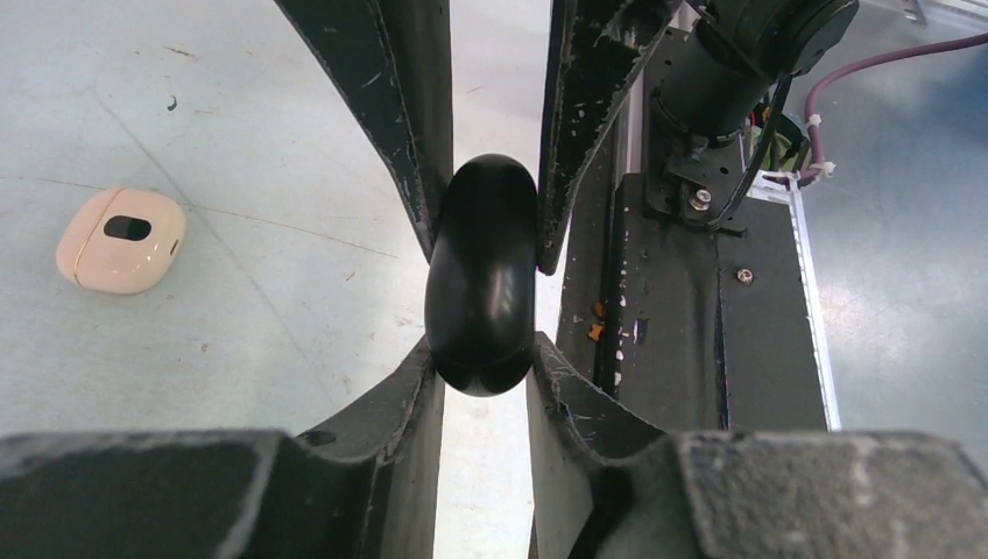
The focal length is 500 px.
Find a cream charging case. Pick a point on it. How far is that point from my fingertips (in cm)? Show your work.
Where the fingertips would meet: at (489, 340), depth ~ 14.9 cm
Cream charging case: at (121, 239), depth ~ 22.8 cm
Ahead = object depth - fingertip depth = 22.8 - 14.9 = 7.9 cm
Right of the fingertips ~ -17.0 cm
Down from the fingertips ~ -3.7 cm
Total distance = sqrt(ahead**2 + right**2 + down**2) = sqrt(7.9**2 + (-17.0)**2 + (-3.7)**2) = 19.1 cm
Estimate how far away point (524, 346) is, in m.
0.115
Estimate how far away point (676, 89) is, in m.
0.332
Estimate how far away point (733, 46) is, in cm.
28.7
